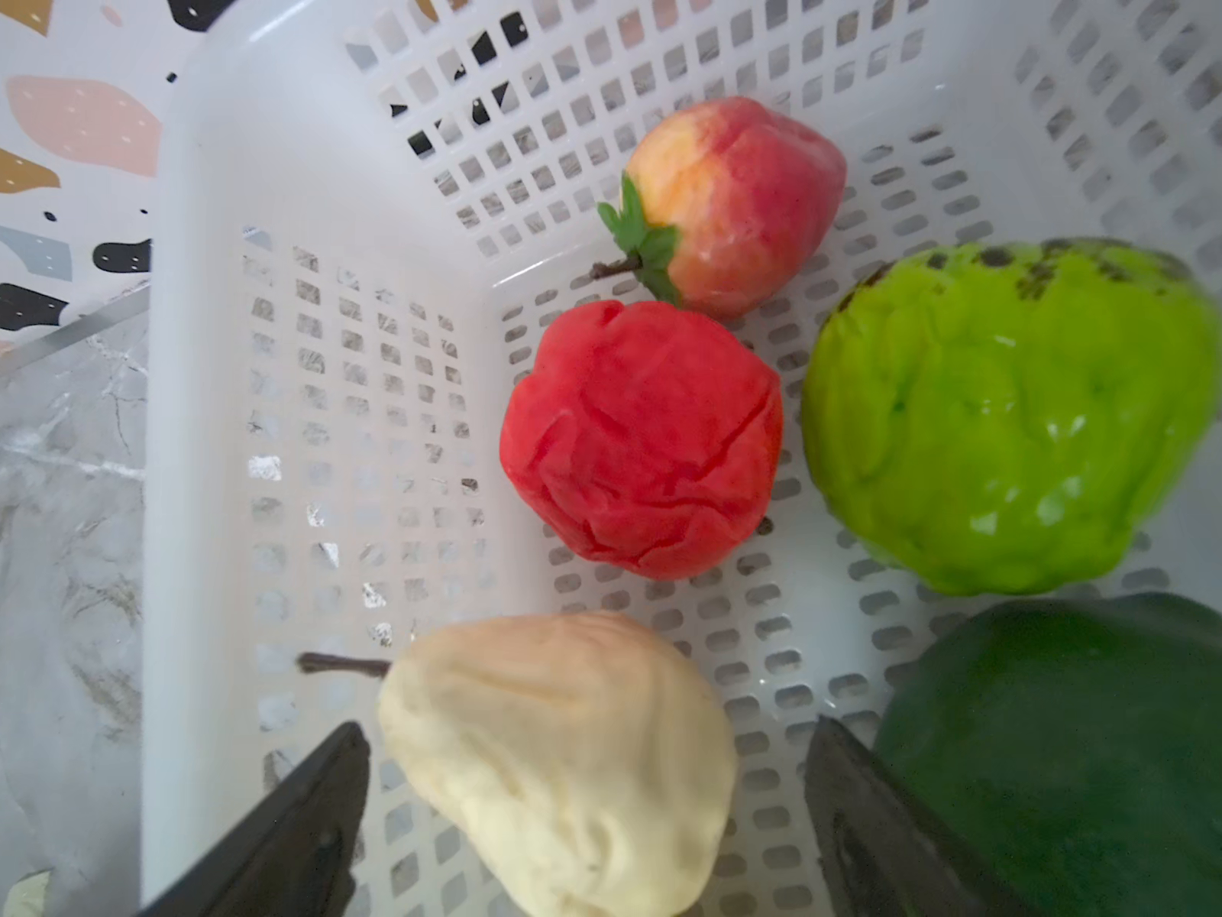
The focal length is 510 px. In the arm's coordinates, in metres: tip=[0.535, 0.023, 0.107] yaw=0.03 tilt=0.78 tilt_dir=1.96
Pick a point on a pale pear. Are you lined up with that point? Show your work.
Pale pear: at (564, 763)
Going straight down, the gripper lands at: (584, 746)
Offset right in the image ≈ -0.002 m
Offset up in the image ≈ -0.002 m
Image right, in the arm's axes = (cos(yaw), sin(yaw)) = (cos(0.03), sin(0.03)) = (1.000, 0.030)
Image up, in the arm's axes = (-sin(yaw), cos(yaw)) = (-0.030, 1.000)
Move = offset right × image right + offset up × image up = -0.002 × (1.000, 0.030) + (-0.002) × (-0.030, 1.000) = (-0.002, -0.002) m
New position = tip + move = (0.535, 0.023) + (-0.002, -0.002) = (0.533, 0.021) m
Length of the move = √((-0.002)² + (-0.002)²) = 0.003 m
Lined up (within 0.02 m)? 0.003 < 0.02, so yes
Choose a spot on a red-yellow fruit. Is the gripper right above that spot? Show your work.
Red-yellow fruit: at (732, 203)
Going straight down, the gripper lands at: (584, 746)
Offset right in the image ≈ 0.034 m
Offset up in the image ≈ 0.121 m
Image right, in the arm's axes = (cos(yaw), sin(yaw)) = (cos(0.03), sin(0.03)) = (1.000, 0.030)
Image up, in the arm's axes = (-sin(yaw), cos(yaw)) = (-0.030, 1.000)
Move = offset right × image right + offset up × image up = 0.034 × (1.000, 0.030) + 0.121 × (-0.030, 1.000) = (0.030, 0.122) m
New position = tip + move = (0.535, 0.023) + (0.030, 0.122) = (0.565, 0.145) m
Length of the move = √(0.030² + 0.122²) = 0.126 m
Lined up (within 0.02 m)? 0.126 ≥ 0.02, so no
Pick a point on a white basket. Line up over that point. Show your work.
White basket: at (200, 398)
Going straight down, the gripper lands at: (584, 746)
Offset right in the image ≈ -0.084 m
Offset up in the image ≈ 0.066 m
Image right, in the arm's axes = (cos(yaw), sin(yaw)) = (cos(0.03), sin(0.03)) = (1.000, 0.030)
Image up, in the arm's axes = (-sin(yaw), cos(yaw)) = (-0.030, 1.000)
Move = offset right × image right + offset up × image up = -0.084 × (1.000, 0.030) + 0.066 × (-0.030, 1.000) = (-0.086, 0.063) m
New position = tip + move = (0.535, 0.023) + (-0.086, 0.063) = (0.449, 0.086) m
Length of the move = √((-0.086)² + 0.063²) = 0.107 m
Already lined up (within 0.02 m)? 0.107 ≥ 0.02, so no
